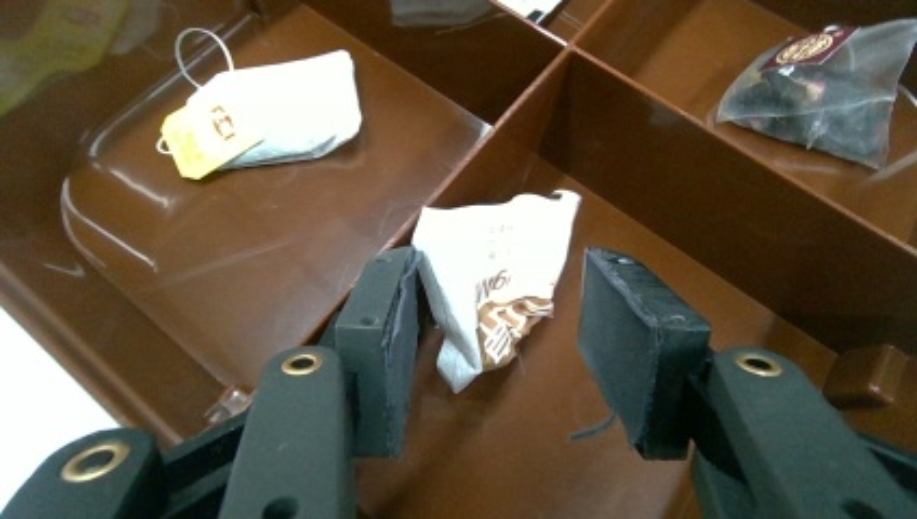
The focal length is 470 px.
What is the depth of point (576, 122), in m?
0.143
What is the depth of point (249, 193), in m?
0.155
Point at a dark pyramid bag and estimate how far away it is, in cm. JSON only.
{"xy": [827, 91], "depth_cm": 15.7}
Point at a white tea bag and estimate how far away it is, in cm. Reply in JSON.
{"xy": [286, 109], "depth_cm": 15.8}
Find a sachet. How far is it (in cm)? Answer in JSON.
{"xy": [492, 286], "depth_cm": 10.3}
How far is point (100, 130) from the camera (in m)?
0.159
